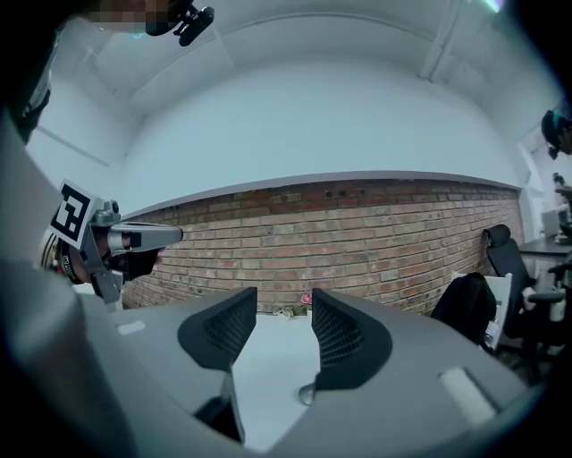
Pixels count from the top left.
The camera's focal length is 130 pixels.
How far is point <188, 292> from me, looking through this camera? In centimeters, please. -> approx. 72.8 centimeters
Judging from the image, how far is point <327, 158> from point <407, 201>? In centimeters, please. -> approx. 53.8 centimeters
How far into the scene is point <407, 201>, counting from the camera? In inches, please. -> approx. 24.7 inches
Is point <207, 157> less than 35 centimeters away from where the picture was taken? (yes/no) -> no
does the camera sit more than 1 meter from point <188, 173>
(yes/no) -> no
